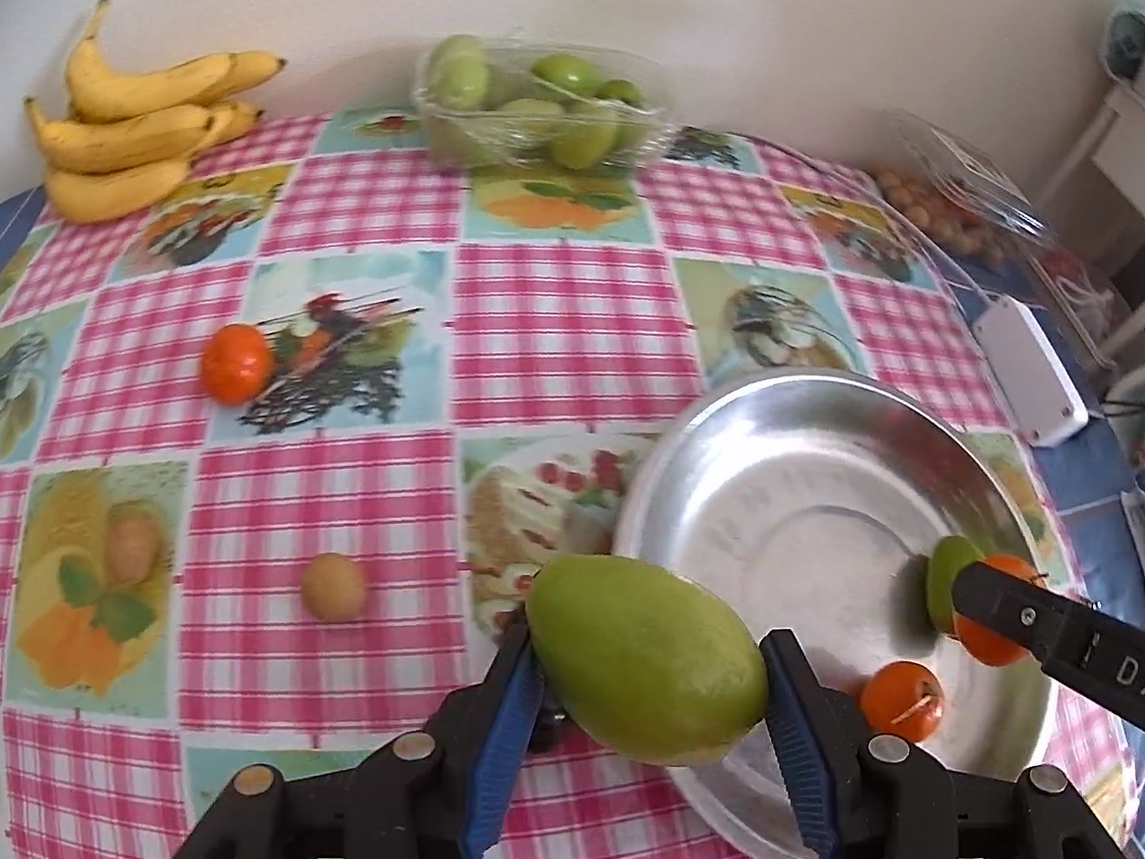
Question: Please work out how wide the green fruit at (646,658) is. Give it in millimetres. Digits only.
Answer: 50

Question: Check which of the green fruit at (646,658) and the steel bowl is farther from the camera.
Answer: steel bowl

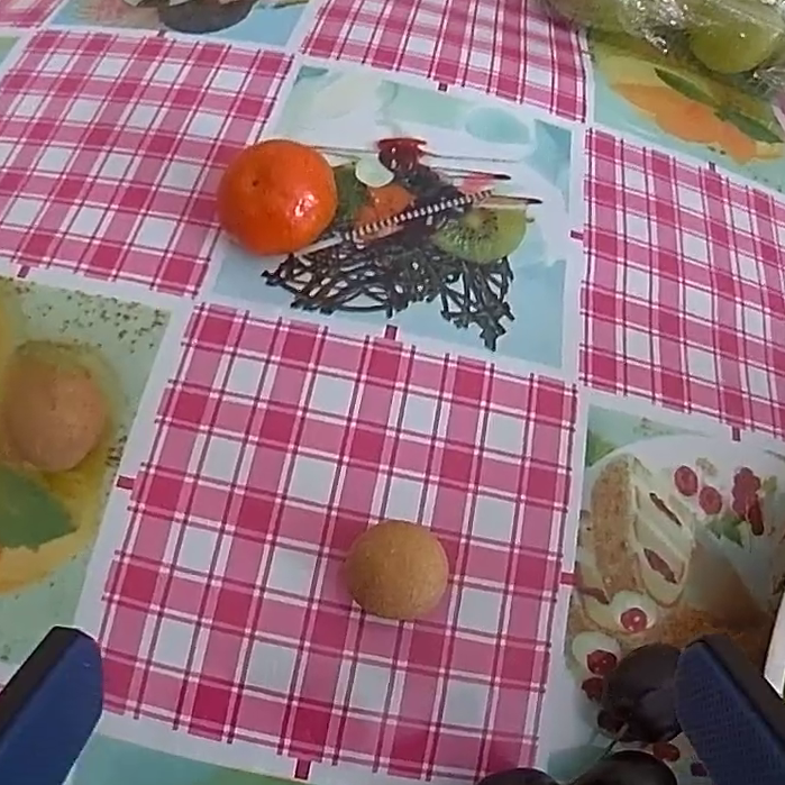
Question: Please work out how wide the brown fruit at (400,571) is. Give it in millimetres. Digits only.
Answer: 26

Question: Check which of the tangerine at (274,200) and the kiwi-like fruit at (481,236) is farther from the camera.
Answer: kiwi-like fruit

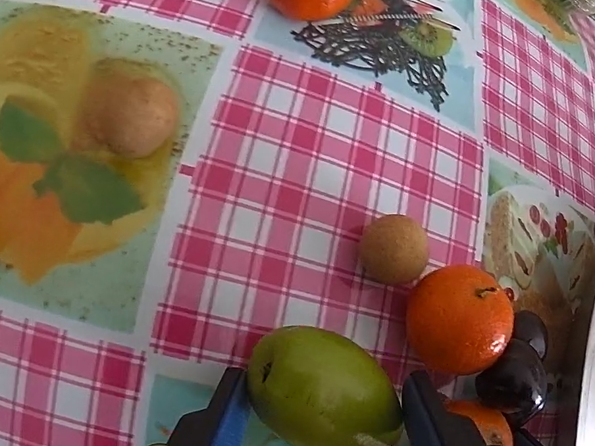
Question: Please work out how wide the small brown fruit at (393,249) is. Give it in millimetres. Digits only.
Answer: 24

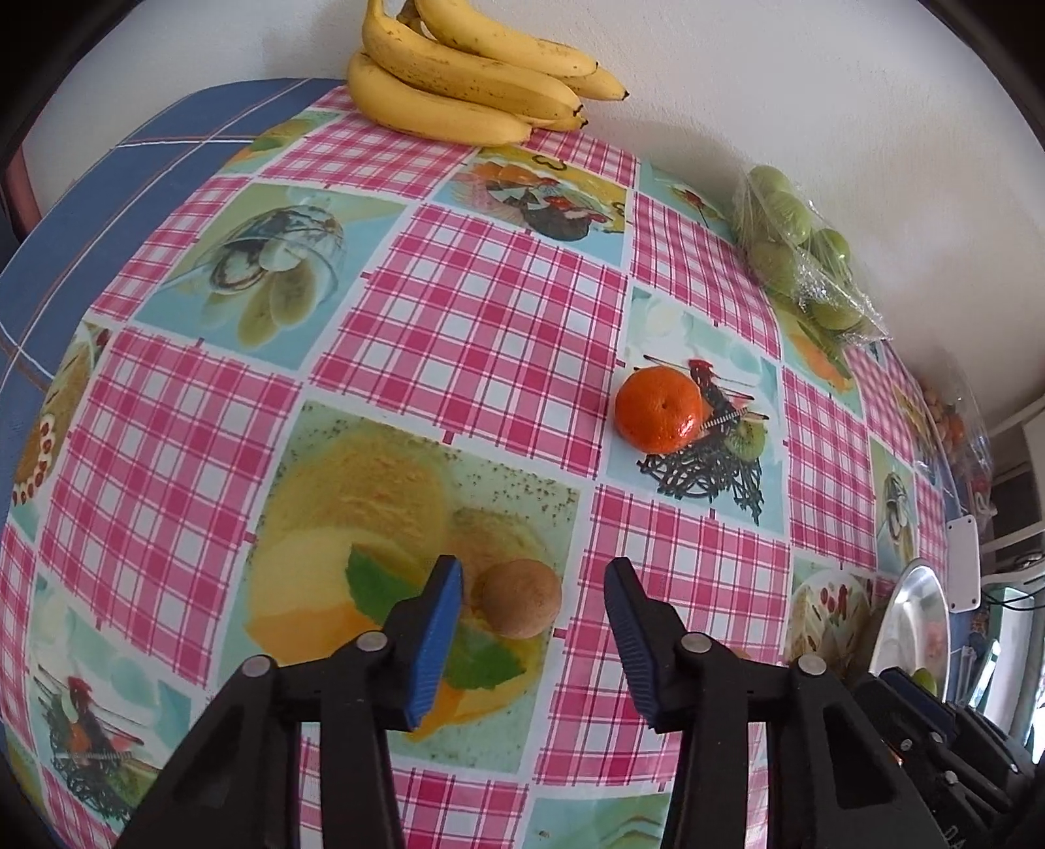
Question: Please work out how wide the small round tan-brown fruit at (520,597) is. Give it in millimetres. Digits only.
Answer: 25

